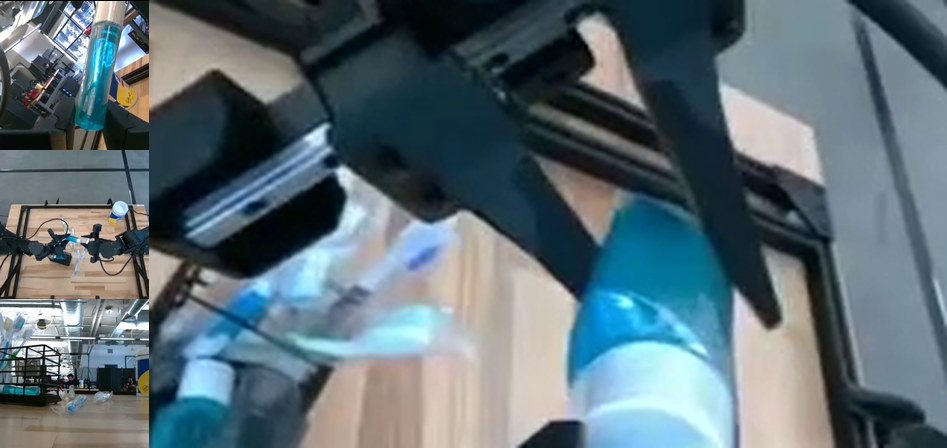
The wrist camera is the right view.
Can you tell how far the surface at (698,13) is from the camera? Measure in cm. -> The depth is 18.6 cm.
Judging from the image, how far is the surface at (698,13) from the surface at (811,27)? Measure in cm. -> They're about 305.3 cm apart.
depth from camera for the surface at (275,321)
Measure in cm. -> Estimated at 40.1 cm.
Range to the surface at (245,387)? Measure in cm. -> 40.3 cm.
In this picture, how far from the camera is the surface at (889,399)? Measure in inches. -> 27.8 in from the camera.
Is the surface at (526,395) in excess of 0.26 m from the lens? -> Yes
